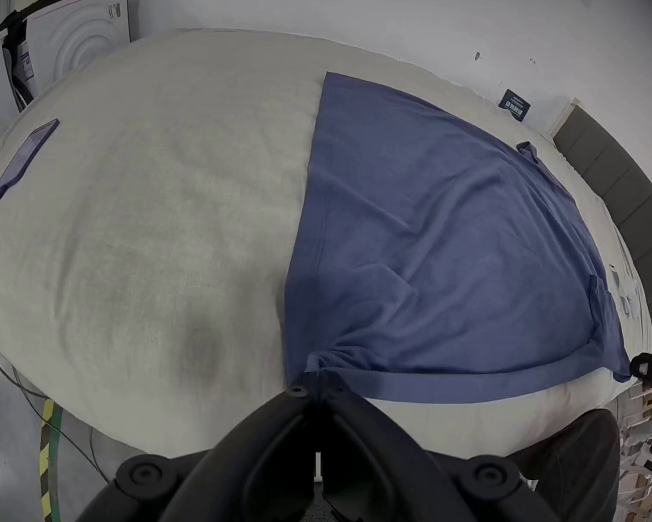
(1) Judge whether pixel x=529, y=206 lies more than 200mm away from the camera. (yes/no)
Solution: yes
(2) Compute the depth of pixel x=406, y=434 in camera coordinates. Answer in a sentence.
Solution: It's 59mm away.
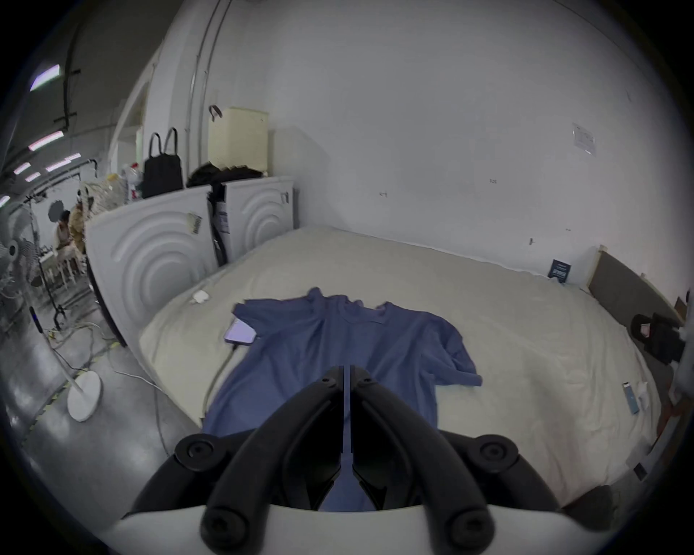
(3) Judge whether pixel x=420, y=217 lies more than 560mm away from the camera. (yes/no)
Solution: yes
(4) Compute the depth of pixel x=285, y=321 in camera coordinates. Answer in a sentence.
Solution: It's 494mm away.
